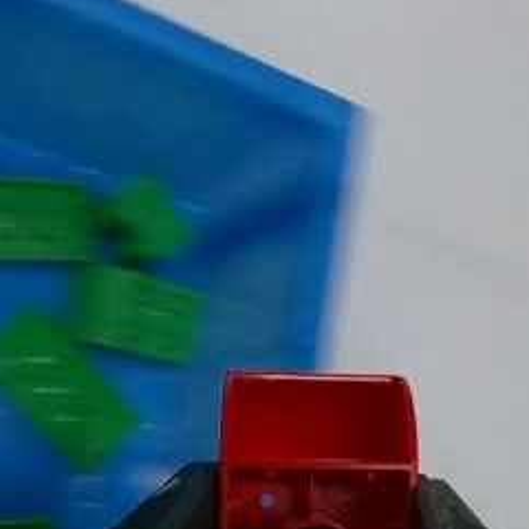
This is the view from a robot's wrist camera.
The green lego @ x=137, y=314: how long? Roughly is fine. Maybe 0.05 m.
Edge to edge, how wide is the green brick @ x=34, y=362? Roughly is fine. 0.03 m, roughly.
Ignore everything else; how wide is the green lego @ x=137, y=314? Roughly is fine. The green lego @ x=137, y=314: about 0.03 m.
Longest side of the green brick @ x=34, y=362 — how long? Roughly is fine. Somewhere around 0.06 m.
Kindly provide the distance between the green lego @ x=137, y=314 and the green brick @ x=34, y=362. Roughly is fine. 0.04 m or so.
